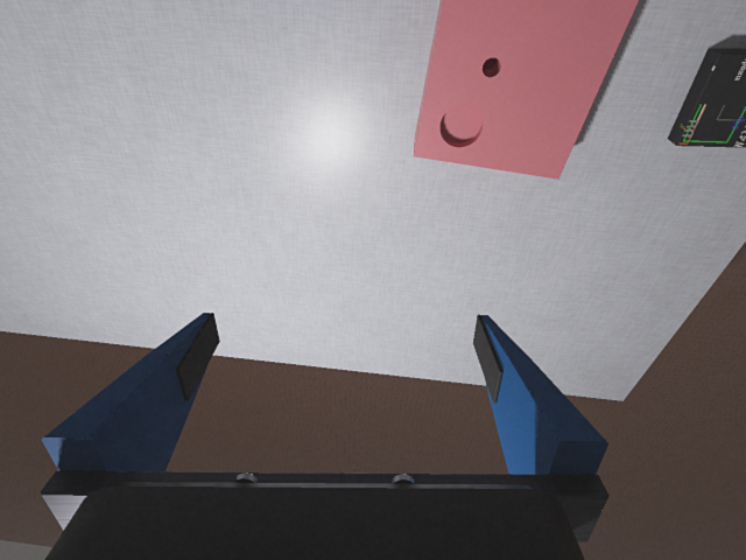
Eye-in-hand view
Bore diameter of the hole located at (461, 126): 3.5 centimeters
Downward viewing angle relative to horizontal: 50°
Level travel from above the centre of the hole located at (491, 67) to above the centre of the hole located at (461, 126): 4.7 centimeters
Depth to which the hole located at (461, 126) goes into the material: 0.9 centimeters
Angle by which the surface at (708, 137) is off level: 0°
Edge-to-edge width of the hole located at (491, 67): 1.4 centimeters
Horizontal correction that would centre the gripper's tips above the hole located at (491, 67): 8.8 centimeters
